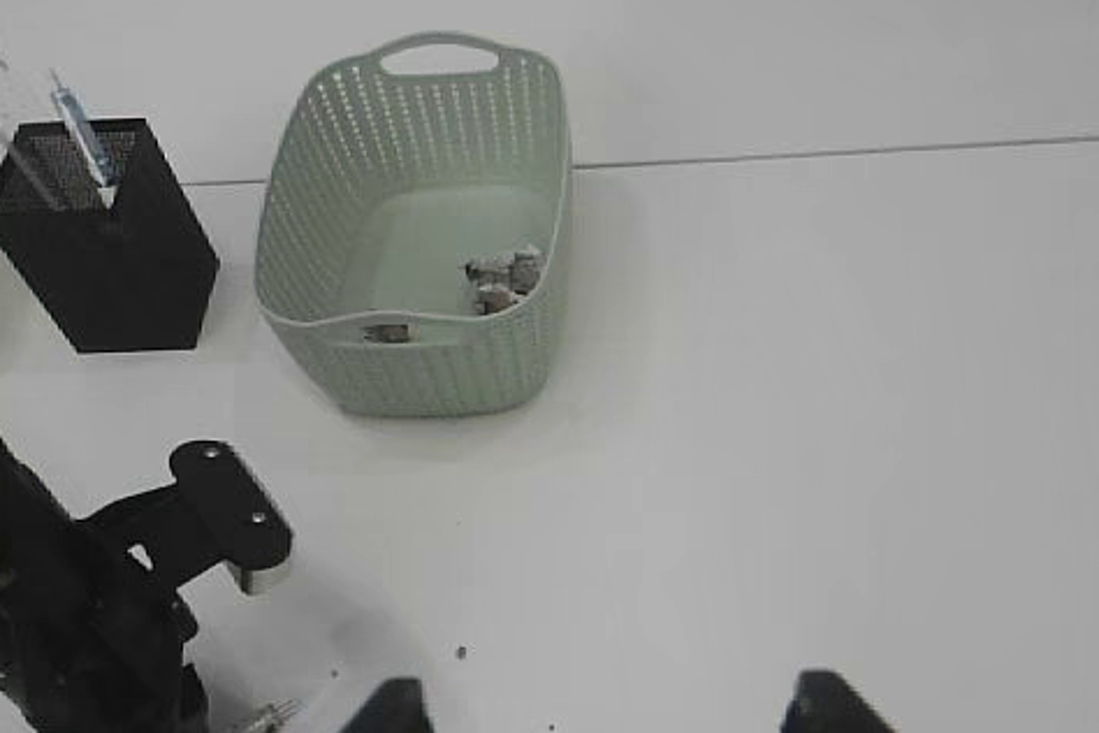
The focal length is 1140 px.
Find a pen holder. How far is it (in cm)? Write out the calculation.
Location: (124, 270)
Edge pixels: (26, 279), (184, 196)
Apparent size = √((184 - 26)² + (279 - 196)²) = 178 px
Real size ≈ 9.4 cm
Depth = focal length · real size / apparent size = 1140 · 9.4 / 178 = 60.2 cm
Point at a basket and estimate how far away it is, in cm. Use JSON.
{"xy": [406, 177], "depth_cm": 71.2}
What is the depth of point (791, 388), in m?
0.612
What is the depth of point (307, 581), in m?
0.571
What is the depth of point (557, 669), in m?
0.532
